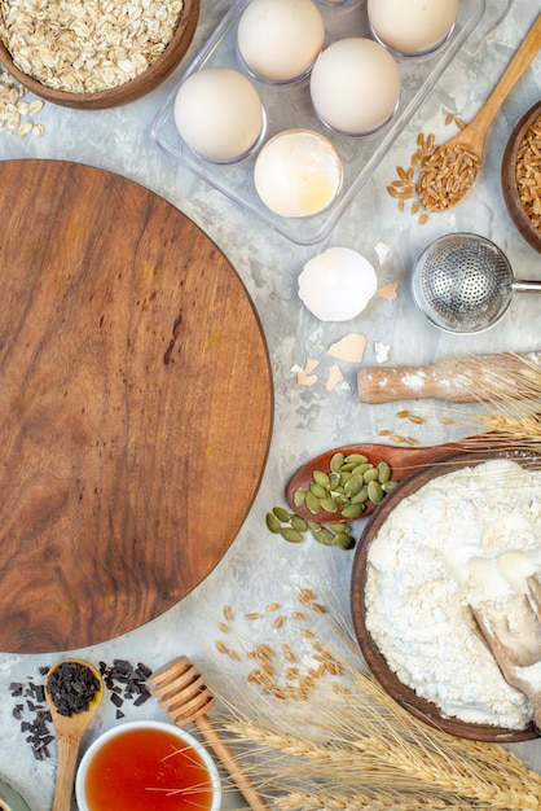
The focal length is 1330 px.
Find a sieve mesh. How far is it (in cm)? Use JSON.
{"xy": [462, 283], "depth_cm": 68.6}
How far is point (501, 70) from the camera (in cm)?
71.2
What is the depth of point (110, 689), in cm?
72.6
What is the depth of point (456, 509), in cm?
67.0
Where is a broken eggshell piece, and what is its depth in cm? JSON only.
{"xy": [337, 284], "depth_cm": 69.7}
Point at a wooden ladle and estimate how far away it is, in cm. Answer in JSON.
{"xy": [374, 456], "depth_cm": 70.9}
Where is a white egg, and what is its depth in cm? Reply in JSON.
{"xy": [355, 86], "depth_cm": 65.3}
